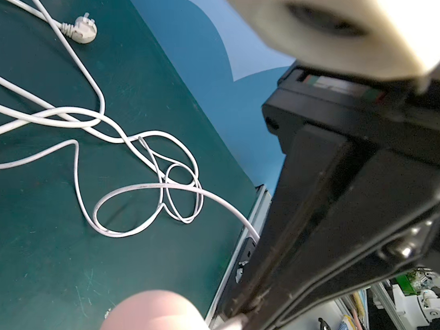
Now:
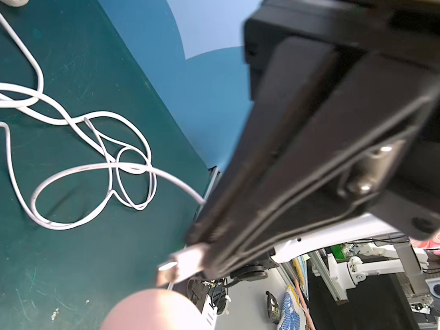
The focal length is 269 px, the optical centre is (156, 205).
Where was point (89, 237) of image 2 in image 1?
[140, 246]
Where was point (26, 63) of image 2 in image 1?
[91, 89]
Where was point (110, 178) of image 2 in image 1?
[160, 193]
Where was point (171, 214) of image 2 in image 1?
[216, 229]
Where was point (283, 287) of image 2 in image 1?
[339, 316]
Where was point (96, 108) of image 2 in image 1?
[149, 127]
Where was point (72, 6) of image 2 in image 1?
[130, 39]
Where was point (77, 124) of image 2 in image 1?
[132, 142]
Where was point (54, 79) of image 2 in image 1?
[114, 103]
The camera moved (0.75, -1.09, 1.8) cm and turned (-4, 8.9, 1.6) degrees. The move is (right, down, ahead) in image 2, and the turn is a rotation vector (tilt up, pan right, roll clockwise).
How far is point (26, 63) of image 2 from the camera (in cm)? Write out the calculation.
In image 1: (91, 89)
Lens distortion: small, but non-square pixels can throw off triangulation
Depth by eye: about 35.8 cm
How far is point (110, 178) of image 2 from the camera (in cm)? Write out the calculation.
In image 1: (160, 193)
Lens distortion: small
With the camera's turn undone = (160, 193) rotated by (4, -8.9, -1.6) degrees = (117, 174)
Parallax in x = 117 - 110 = 7 px, too small to triangulate
Depth by eye: about 40.4 cm
